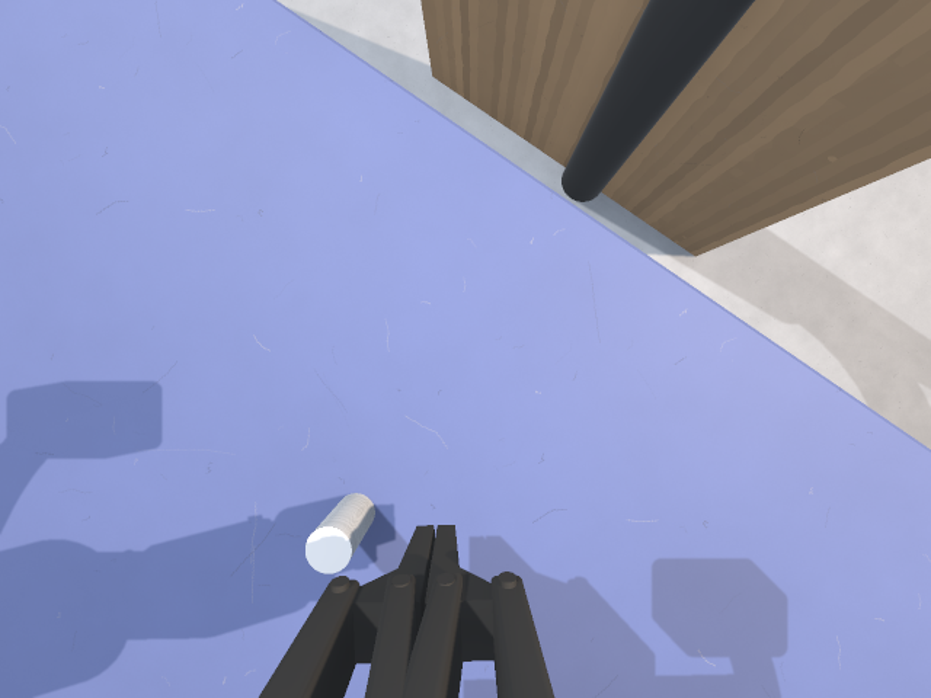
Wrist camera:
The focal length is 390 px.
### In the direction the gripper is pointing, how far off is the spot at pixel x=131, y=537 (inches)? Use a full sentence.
The remaining forward travel before the fingers are even with the spot at pixel x=131, y=537 is 1.4 in.

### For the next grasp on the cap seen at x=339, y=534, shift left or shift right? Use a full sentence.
The side of the gripper that the cap seen at x=339, y=534 is on is the left.

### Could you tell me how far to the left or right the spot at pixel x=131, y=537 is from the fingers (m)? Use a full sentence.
Measured left/right from the fingertips, the spot at pixel x=131, y=537 sits 0.132 m left.

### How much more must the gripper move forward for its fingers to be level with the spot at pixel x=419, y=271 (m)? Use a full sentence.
Along the gripper's pointing direction, the spot at pixel x=419, y=271 lies ahead of the fingertips by 0.036 m.

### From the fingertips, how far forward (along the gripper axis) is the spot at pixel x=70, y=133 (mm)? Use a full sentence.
To be level with the spot at pixel x=70, y=133, the gripper must still advance 40 mm.

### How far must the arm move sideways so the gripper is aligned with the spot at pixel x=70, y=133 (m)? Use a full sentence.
The left/right gap between the gripper fingers and the spot at pixel x=70, y=133 measures 0.159 m left.

